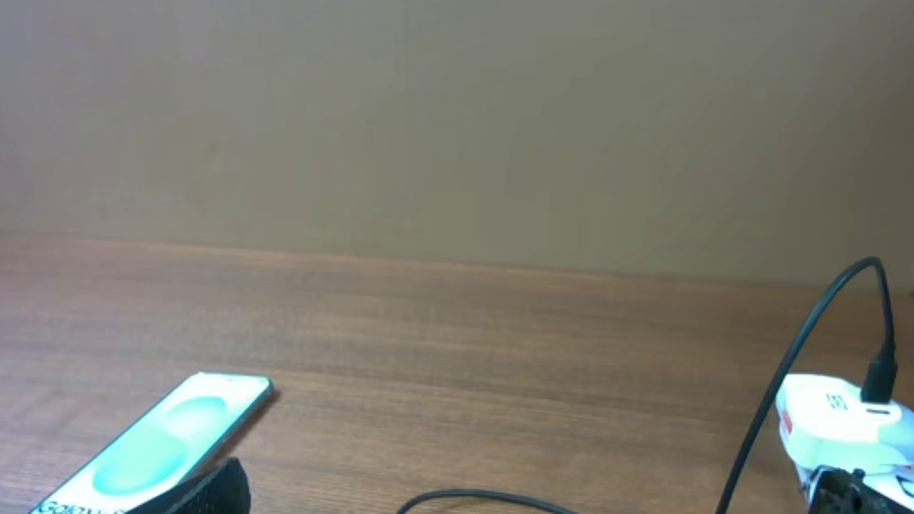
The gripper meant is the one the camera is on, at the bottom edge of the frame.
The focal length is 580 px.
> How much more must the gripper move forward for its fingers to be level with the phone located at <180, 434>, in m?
Estimated 0.227 m.
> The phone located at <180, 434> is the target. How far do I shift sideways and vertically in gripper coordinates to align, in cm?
To line the gripper up with the phone located at <180, 434> in its own frame, it should move 22.9 cm to the left and 17.4 cm down.
